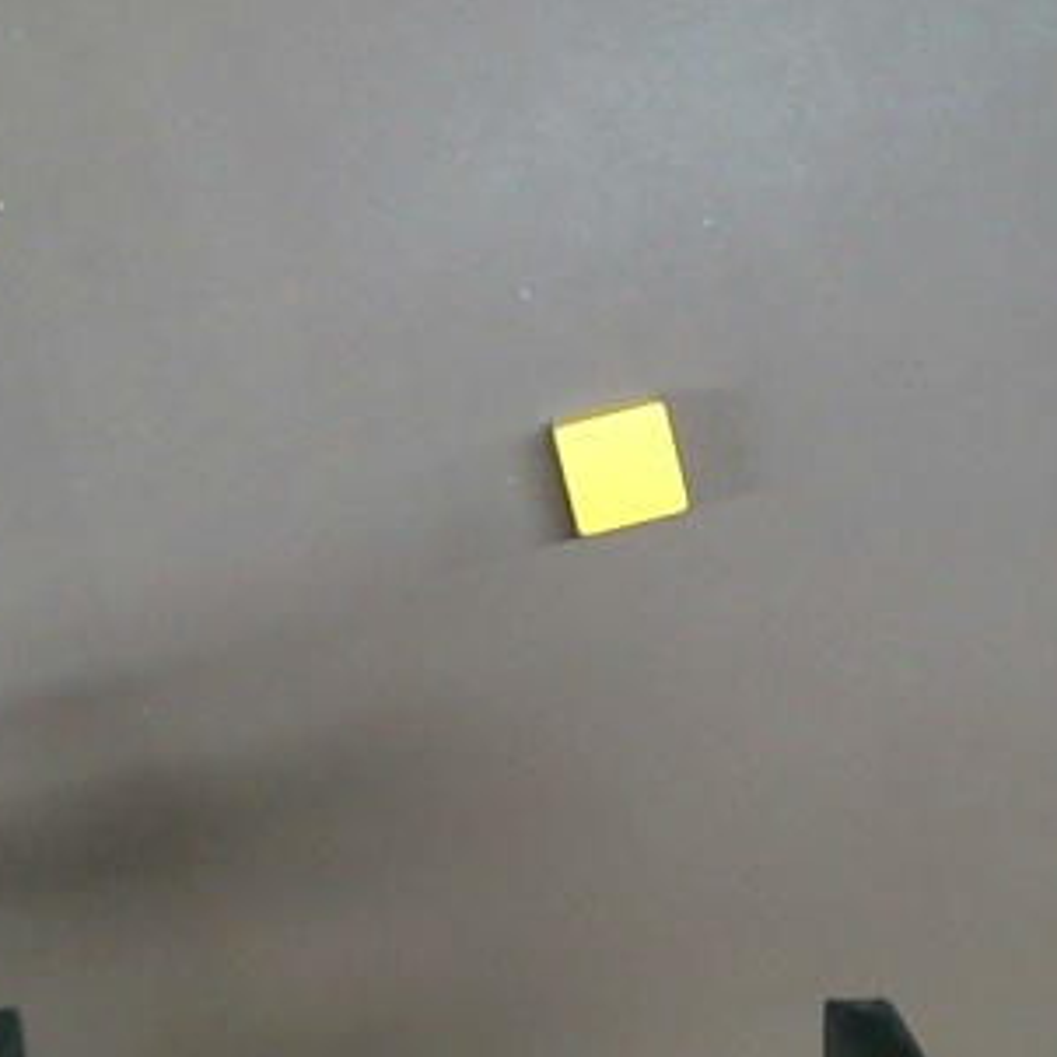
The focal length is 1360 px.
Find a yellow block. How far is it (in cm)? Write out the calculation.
Pixel: (621, 456)
Endpoints: (564, 480), (677, 454)
Size in pixels = sqrt((677 - 564)^2 + (480 - 454)^2) = 116 px
Physical size: about 5.1 cm
Distance from the camera = focal length * physical size / size in pixels = 1360 * 5.1 / 116 = 59.8 cm
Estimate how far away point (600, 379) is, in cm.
64.0
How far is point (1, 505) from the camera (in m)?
0.651
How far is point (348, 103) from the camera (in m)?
0.619
